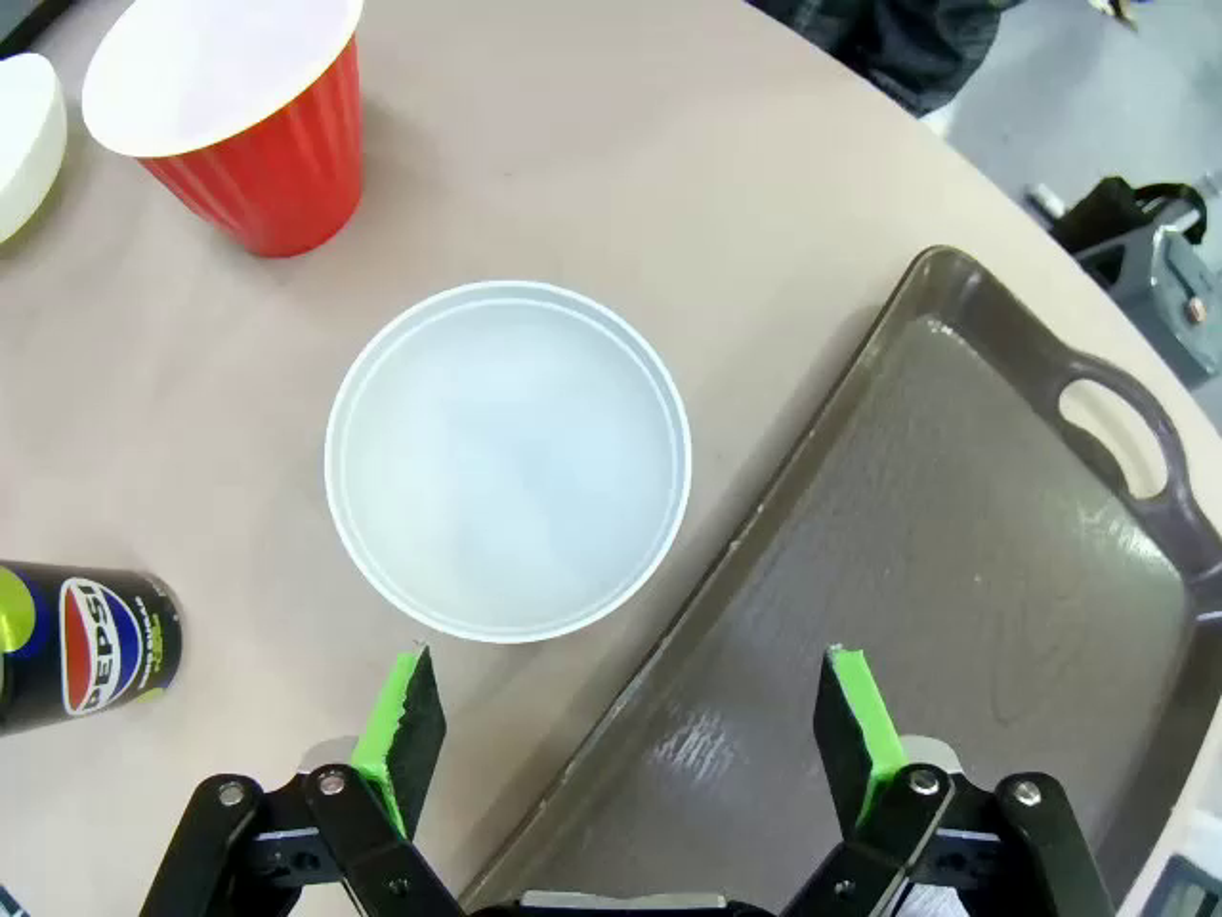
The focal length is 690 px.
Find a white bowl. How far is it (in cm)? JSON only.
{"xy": [510, 440], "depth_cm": 25.7}
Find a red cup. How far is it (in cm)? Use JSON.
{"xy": [264, 163], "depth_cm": 18.2}
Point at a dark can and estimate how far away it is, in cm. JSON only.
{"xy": [90, 639], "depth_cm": 16.3}
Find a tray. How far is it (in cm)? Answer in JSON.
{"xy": [948, 530], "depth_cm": 27.2}
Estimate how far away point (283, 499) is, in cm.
24.4
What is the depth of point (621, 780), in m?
0.239
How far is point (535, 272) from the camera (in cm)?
27.1
